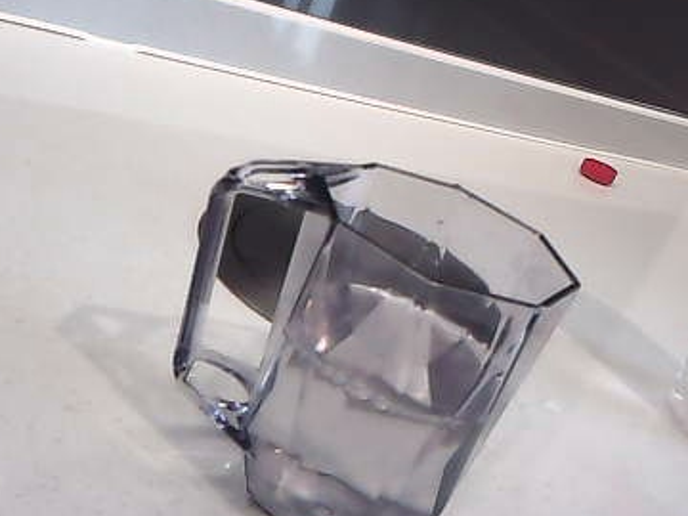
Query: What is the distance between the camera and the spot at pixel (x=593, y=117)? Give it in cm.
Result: 87.5 cm
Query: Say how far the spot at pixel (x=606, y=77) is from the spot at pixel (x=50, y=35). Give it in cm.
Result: 54.1 cm
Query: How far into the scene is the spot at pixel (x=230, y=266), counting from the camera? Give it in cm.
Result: 40.5 cm
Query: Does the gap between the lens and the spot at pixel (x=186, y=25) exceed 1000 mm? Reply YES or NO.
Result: NO
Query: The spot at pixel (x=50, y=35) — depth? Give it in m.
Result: 0.616 m
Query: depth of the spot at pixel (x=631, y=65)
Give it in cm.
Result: 88.3 cm
